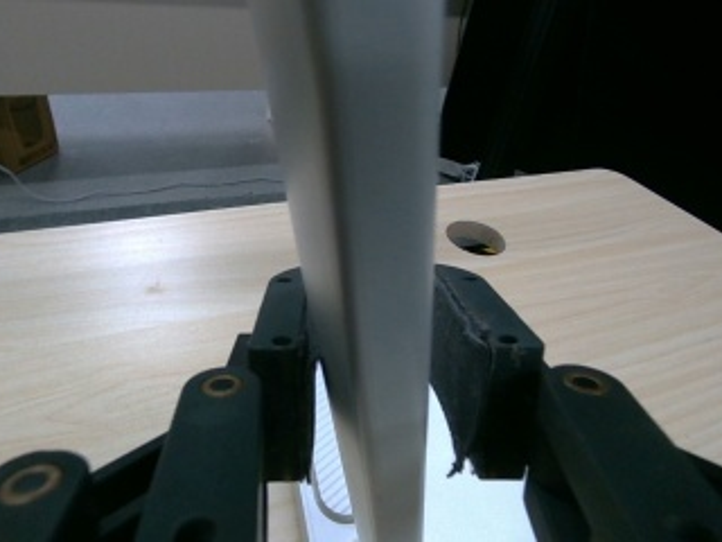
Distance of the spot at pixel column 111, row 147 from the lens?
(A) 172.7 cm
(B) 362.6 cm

A

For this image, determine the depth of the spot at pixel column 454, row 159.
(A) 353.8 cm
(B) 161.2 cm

B

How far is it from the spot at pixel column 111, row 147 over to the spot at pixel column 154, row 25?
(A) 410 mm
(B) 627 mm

B

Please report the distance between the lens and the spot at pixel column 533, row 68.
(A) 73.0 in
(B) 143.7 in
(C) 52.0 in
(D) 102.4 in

C

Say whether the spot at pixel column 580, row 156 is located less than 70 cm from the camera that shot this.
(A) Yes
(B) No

B

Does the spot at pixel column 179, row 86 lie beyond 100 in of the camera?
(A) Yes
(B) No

B

